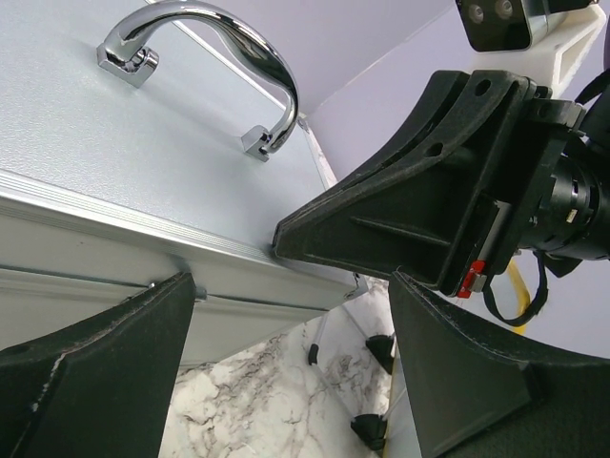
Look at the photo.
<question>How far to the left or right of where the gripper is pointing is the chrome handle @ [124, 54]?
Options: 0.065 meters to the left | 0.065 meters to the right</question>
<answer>0.065 meters to the left</answer>
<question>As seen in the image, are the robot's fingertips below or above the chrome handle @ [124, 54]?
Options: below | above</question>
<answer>below</answer>
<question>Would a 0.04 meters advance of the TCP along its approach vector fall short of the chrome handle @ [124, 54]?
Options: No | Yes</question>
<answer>Yes</answer>
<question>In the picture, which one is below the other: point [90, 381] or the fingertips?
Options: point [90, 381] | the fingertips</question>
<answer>point [90, 381]</answer>
